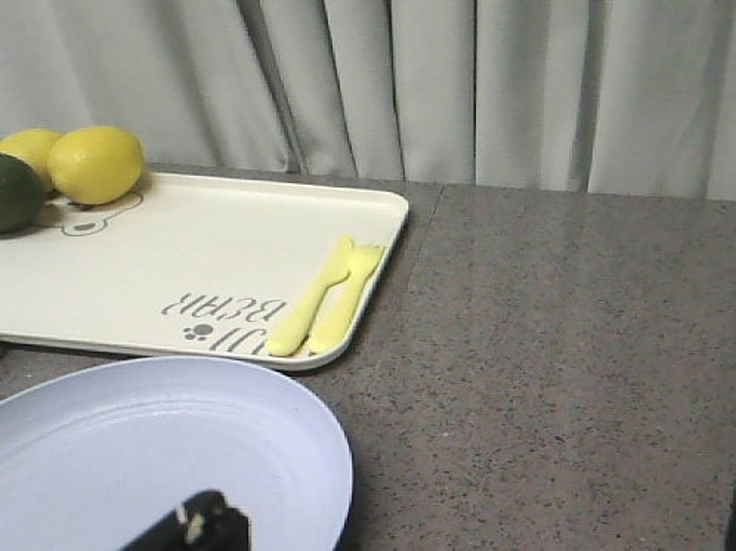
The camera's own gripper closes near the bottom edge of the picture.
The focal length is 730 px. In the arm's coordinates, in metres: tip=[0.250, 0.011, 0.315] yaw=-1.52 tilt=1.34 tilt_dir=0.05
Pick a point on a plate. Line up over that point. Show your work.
Plate: at (107, 446)
Going straight down, the gripper lands: below the picture
Offset right in the picture ≈ -0.210 m
Offset up in the picture ≈ 0.232 m
Picture right, in the arm's axes = (cos(yaw), sin(yaw)) = (cos(-1.52), sin(-1.52)) = (0.051, -0.999)
Picture up, in the arm's axes = (-sin(yaw), cos(yaw)) = (0.999, 0.051)
Move = offset right · picture right + offset up · picture up = -0.210 · (0.051, -0.999) + 0.232 · (0.999, 0.051) = (0.221, 0.222) m
New position = tip + move = (0.250, 0.011) + (0.221, 0.222) = (0.471, 0.233) m
Length of the move = √(0.221² + 0.222²) = 0.313 m
Lined up before moving (within 0.02 m)? 0.313 ≥ 0.02, so no
